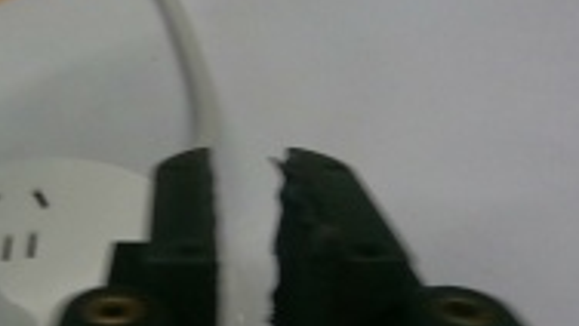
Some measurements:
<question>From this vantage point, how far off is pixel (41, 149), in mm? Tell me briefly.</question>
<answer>From where the picture was taken, pixel (41, 149) is about 218 mm away.</answer>
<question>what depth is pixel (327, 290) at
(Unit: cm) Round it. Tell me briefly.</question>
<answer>Looking through the camera, pixel (327, 290) is about 8 cm away.</answer>
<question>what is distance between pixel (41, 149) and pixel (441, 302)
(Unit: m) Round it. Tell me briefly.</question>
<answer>The real-world distance between pixel (41, 149) and pixel (441, 302) is approximately 0.17 m.</answer>
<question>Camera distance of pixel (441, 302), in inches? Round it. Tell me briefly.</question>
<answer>From the viewpoint of this photo, pixel (441, 302) is 3 in away.</answer>
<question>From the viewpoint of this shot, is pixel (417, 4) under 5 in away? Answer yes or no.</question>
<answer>no</answer>
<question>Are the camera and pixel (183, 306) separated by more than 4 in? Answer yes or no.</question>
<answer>no</answer>
